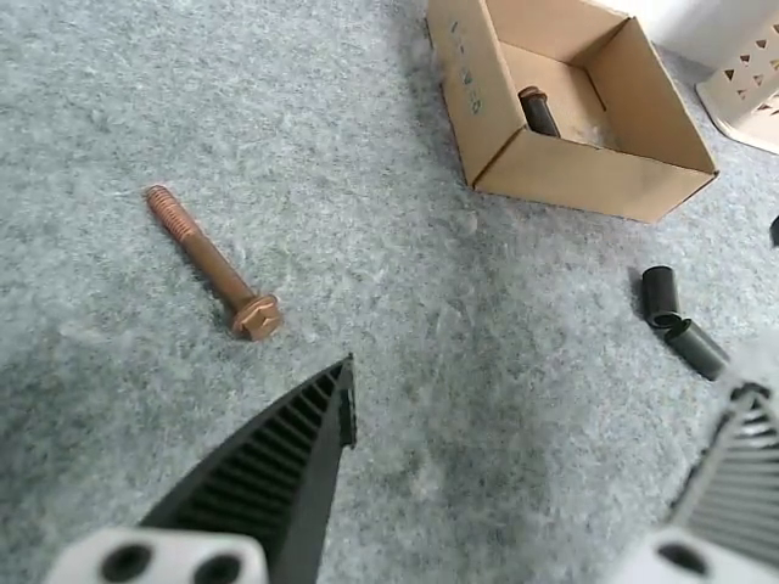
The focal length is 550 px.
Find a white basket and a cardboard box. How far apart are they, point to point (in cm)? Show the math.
White basket: at (743, 73), depth ~ 47.4 cm
Cardboard box: at (572, 172), depth ~ 30.6 cm
Offset in the image plane ~ 23.7 cm
Depth offset = 47.4 - 30.6 = 16.8 cm
Total distance = sqrt(offset in the image plane**2 + depth offset**2) = sqrt(23.7**2 + 16.8**2) = 29.1 cm
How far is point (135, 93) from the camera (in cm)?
24.5
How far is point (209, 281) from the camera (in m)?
0.212
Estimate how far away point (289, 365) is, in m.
0.211
